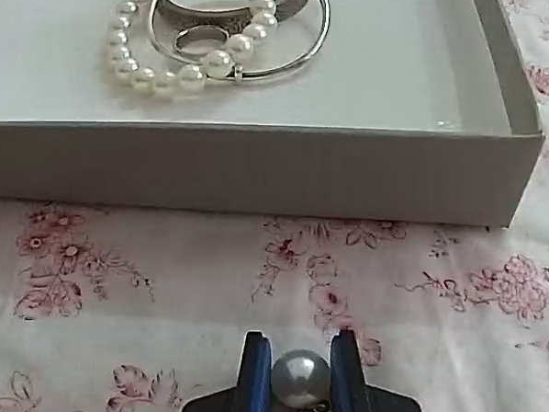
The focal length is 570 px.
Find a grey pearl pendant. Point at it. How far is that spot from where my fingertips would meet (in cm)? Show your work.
Where the fingertips would meet: at (306, 365), depth: about 12.9 cm
Grey pearl pendant: at (299, 377), depth: about 11.7 cm
Forward = object depth - fingertip depth = 11.7 - 12.9 = -1.2 cm
Right of the fingertips: about -0.2 cm
Down from the fingertips: about -0.1 cm
Distance = sqrt(forward^2 + right^2 + down^2) = sqrt((-1.2)^2 + (-0.2)^2 + (-0.1)^2) = 1.2 cm
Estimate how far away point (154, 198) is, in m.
0.150
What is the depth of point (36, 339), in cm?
13.1
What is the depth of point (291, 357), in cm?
12.1
